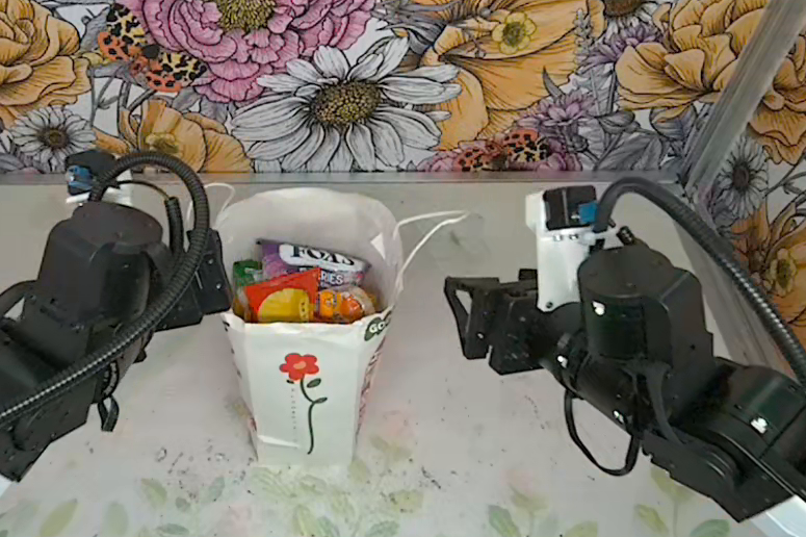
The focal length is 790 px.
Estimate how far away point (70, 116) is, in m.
1.179
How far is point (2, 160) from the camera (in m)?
1.232
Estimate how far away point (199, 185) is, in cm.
50.4
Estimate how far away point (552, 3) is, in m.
1.043
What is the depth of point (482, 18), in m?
1.063
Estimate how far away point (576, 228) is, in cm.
57.7
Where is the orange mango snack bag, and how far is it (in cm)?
(333, 305), 82.6 cm
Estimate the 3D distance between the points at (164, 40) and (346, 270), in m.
0.432
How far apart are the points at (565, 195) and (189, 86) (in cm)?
68.5
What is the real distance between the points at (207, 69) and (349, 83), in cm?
20.5
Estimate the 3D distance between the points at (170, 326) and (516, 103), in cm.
75.9
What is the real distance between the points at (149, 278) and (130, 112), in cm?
72.4
